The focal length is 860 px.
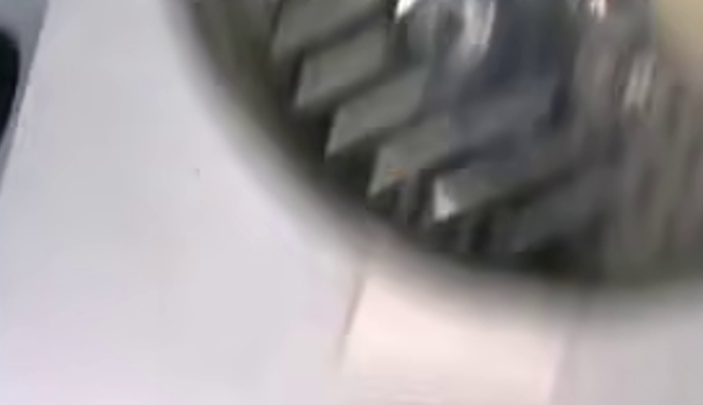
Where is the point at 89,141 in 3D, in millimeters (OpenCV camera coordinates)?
(-138, -32, 514)

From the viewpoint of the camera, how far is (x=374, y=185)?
1.128 feet

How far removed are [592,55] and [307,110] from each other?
0.118 metres

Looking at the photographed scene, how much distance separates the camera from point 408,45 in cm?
35.8

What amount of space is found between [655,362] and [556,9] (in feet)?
0.750

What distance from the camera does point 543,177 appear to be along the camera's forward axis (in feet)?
1.126

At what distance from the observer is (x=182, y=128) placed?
51.0 cm

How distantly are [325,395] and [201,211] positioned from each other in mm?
123

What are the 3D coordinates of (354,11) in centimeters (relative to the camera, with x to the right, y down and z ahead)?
(0.3, -7.7, 35.9)

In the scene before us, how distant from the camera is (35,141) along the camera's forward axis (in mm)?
517

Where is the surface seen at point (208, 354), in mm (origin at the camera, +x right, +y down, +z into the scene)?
(-75, 83, 494)

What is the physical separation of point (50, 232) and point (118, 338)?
68mm

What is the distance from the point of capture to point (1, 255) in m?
0.510

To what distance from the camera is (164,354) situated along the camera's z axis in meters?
0.496

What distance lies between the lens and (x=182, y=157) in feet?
1.666

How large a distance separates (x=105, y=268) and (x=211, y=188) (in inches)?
2.78

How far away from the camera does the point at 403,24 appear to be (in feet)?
1.177
